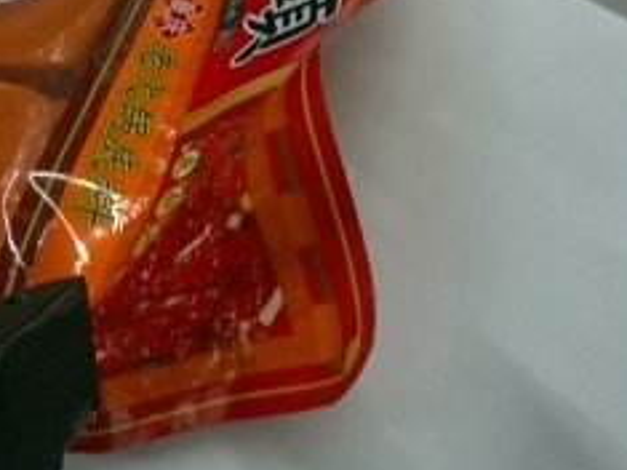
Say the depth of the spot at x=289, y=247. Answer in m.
0.103 m
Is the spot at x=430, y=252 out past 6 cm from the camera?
Yes
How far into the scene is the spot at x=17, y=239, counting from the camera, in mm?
127 mm
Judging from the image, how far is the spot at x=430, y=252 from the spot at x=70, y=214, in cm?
8.3 cm
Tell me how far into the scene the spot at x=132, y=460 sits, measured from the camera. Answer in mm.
118 mm
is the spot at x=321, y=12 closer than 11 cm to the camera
No
